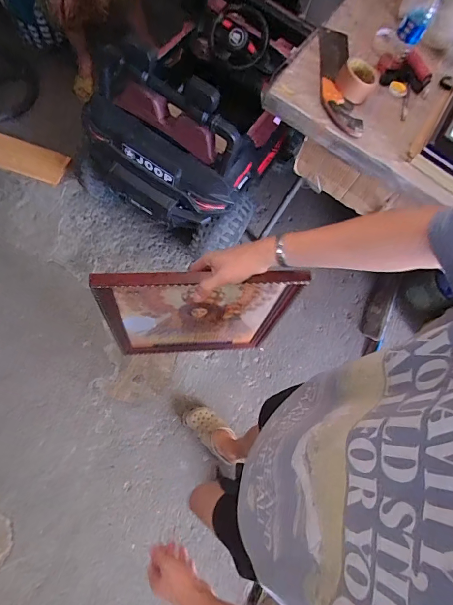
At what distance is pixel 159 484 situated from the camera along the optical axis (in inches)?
48.75

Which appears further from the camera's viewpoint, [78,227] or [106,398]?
[78,227]

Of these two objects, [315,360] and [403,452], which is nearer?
[403,452]

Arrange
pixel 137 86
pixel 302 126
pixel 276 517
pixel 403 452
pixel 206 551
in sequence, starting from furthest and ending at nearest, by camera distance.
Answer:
1. pixel 206 551
2. pixel 137 86
3. pixel 302 126
4. pixel 276 517
5. pixel 403 452

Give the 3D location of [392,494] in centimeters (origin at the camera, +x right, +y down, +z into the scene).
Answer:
(12.9, 15.0, 27.9)

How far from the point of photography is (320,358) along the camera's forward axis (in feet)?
5.03

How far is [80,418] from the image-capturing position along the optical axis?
1.25m

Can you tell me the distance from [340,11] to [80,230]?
1135 millimetres

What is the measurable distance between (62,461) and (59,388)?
0.25 m

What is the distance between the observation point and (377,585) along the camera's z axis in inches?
10.32

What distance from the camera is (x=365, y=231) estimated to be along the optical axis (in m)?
0.50

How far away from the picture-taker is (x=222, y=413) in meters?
1.36

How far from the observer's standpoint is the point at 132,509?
3.931 ft

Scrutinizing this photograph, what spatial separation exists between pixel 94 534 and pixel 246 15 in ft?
5.74

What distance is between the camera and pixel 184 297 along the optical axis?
64.8 cm

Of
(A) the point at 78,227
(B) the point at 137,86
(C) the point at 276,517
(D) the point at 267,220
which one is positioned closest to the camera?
(C) the point at 276,517

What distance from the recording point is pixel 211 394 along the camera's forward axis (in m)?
1.38

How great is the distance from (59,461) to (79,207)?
3.270 feet

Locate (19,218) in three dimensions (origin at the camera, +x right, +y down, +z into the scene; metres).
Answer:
(-0.821, -0.325, 1.470)

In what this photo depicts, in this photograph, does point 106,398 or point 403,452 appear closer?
point 403,452

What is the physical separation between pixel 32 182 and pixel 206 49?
0.85 m

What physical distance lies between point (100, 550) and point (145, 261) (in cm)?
104.2

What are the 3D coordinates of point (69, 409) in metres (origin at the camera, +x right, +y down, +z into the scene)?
(-0.546, 0.377, 1.254)
